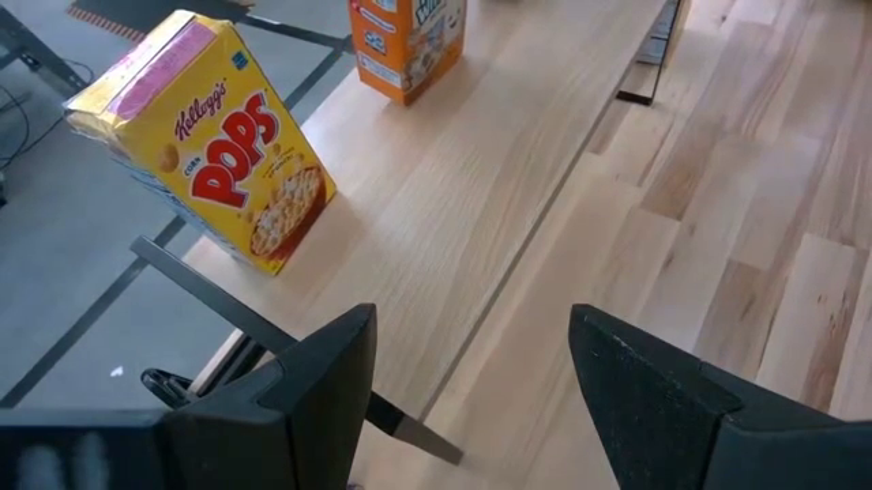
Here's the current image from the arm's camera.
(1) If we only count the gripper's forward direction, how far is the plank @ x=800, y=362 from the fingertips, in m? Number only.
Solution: 0.177
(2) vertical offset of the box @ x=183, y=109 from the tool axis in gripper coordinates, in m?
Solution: 0.047 up
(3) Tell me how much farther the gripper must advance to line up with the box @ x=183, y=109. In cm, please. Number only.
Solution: 10.2
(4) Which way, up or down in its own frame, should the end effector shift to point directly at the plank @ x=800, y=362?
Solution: down
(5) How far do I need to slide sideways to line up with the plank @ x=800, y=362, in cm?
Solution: 25.4 right
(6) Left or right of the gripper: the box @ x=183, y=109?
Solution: left
